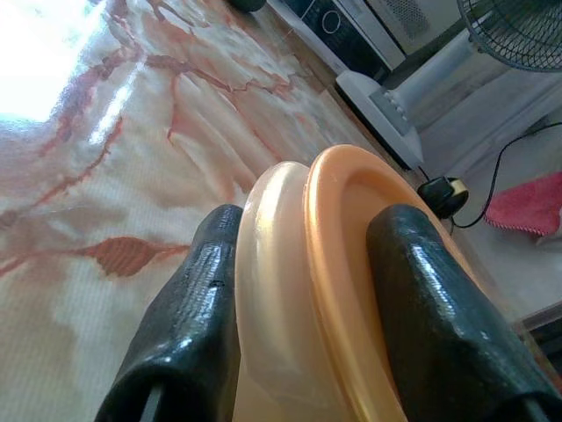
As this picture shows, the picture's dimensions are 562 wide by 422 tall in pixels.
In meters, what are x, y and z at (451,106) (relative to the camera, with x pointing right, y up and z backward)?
(0.422, 0.264, -0.887)

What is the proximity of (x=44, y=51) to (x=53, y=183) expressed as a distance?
0.236 ft

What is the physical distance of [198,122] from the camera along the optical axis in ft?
0.670

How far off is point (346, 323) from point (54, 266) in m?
0.085

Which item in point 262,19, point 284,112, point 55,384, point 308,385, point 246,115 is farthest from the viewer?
point 262,19

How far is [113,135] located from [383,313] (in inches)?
5.09

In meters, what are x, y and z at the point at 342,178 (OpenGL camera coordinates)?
(0.016, 0.009, -0.095)

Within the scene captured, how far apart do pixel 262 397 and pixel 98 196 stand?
9.6 cm

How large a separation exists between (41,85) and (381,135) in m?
0.584

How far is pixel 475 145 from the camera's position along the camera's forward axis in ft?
2.705

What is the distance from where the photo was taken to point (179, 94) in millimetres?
207

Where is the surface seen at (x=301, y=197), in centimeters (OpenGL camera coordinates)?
(0.4, 0.3, -8.5)

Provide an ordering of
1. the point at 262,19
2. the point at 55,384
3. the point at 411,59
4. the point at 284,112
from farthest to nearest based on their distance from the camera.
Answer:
the point at 411,59 → the point at 262,19 → the point at 284,112 → the point at 55,384

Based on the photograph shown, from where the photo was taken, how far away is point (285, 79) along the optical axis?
1.347 feet

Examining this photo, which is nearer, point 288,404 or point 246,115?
point 288,404

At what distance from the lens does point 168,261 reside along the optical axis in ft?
0.423

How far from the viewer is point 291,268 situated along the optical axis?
0.222ft

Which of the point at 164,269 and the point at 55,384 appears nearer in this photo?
the point at 55,384

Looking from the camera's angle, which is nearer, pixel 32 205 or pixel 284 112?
pixel 32 205

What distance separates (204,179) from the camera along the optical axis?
17.4 cm

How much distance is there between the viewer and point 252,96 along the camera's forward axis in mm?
297

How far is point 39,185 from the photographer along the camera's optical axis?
11.1cm

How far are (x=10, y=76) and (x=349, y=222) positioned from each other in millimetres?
132
